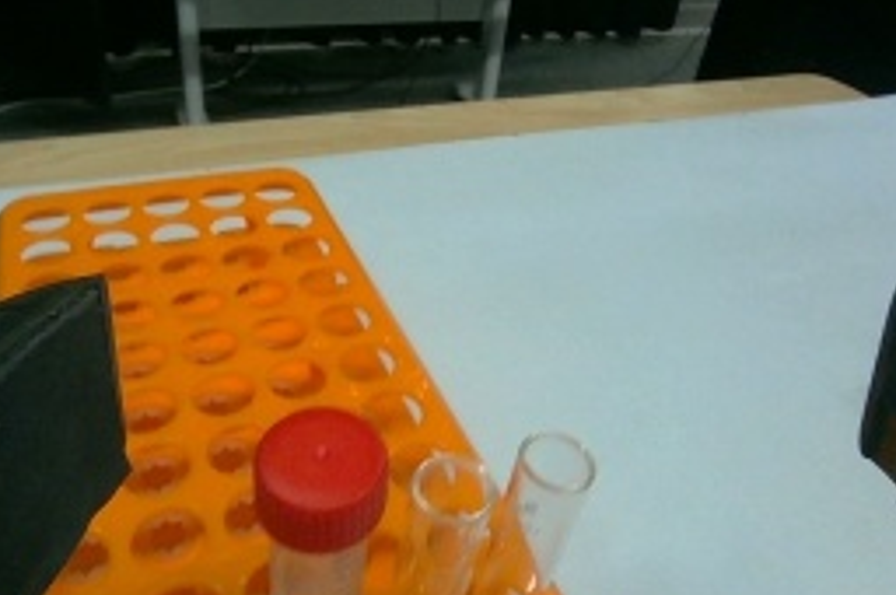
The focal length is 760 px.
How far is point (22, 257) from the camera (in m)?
0.273
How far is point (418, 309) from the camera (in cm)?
34.7
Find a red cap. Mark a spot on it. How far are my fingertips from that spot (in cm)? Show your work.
Where the fingertips would meet: at (485, 328), depth ~ 11.4 cm
Red cap: at (320, 453), depth ~ 11.8 cm
Ahead = object depth - fingertip depth = 11.8 - 11.4 = 0.4 cm
Right of the fingertips ~ -2.5 cm
Down from the fingertips ~ 2.0 cm
Straight-line distance = sqrt(ahead**2 + right**2 + down**2) = sqrt(0.4**2 + (-2.5)**2 + 2.0**2) = 3.2 cm
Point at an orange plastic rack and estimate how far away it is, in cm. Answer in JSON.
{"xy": [257, 330], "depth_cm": 25.5}
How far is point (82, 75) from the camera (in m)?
1.611
